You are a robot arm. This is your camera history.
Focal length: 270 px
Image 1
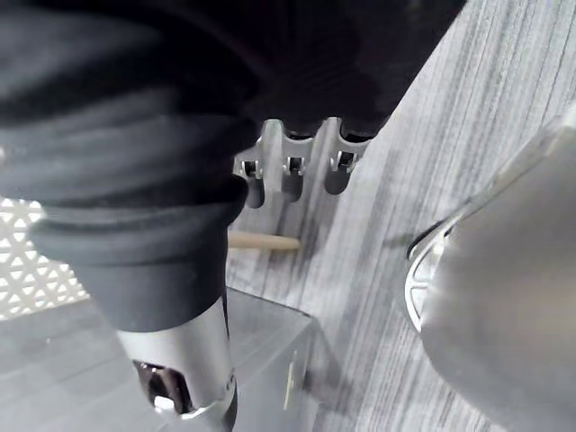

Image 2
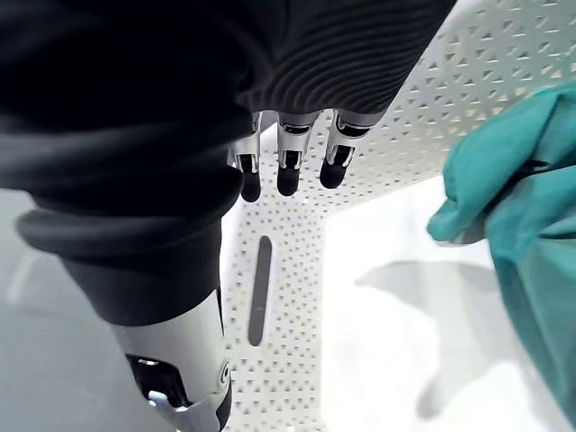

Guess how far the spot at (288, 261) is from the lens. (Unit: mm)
Roughly 296 mm.

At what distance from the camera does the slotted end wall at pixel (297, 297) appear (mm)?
Roughly 288 mm.

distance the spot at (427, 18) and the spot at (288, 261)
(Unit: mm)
Roughly 251 mm.

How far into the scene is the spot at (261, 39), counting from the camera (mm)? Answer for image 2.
Roughly 51 mm.

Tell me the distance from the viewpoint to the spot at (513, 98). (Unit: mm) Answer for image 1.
Roughly 487 mm.

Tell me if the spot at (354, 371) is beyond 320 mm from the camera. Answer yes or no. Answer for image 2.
No

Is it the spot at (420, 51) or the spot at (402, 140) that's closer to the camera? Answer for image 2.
The spot at (420, 51) sits closer.

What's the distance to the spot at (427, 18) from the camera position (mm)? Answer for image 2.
The depth is 60 mm.

